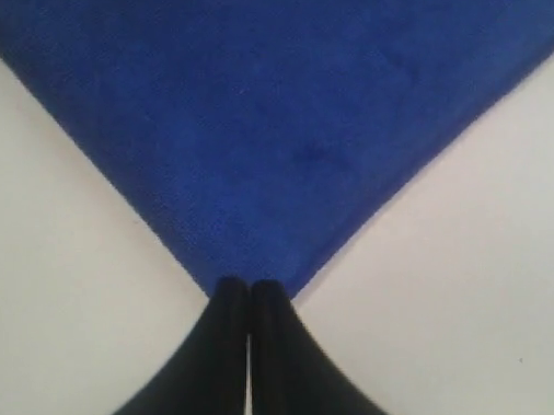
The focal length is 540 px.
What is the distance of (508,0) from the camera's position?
0.661 feet

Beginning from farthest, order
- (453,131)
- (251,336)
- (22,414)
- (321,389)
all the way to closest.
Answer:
1. (453,131)
2. (22,414)
3. (251,336)
4. (321,389)

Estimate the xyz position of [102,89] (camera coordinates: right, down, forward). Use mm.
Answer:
(-56, -38, 168)

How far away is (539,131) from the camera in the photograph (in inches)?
8.54

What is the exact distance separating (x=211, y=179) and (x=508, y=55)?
0.121m

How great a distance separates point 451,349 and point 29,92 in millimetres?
177

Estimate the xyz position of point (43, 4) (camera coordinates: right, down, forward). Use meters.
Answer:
(-0.073, -0.063, 0.164)

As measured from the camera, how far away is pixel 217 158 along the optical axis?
0.583 ft

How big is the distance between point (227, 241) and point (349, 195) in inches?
1.83

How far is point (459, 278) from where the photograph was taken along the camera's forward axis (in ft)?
0.697

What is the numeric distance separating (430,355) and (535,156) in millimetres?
87

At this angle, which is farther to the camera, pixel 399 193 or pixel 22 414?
pixel 399 193

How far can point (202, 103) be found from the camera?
6.94 inches

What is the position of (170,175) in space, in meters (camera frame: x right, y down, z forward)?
(-0.035, -0.010, 0.174)

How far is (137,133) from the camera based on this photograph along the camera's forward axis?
0.171 m

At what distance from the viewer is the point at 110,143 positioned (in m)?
0.170

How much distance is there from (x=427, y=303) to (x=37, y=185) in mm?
146

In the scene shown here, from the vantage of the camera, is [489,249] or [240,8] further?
[489,249]

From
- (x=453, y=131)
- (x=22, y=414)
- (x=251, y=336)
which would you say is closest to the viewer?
(x=251, y=336)

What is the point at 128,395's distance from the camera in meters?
0.185

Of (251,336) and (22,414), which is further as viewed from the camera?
(22,414)

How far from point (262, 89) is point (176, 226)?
0.054 metres

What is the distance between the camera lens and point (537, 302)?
8.68 inches
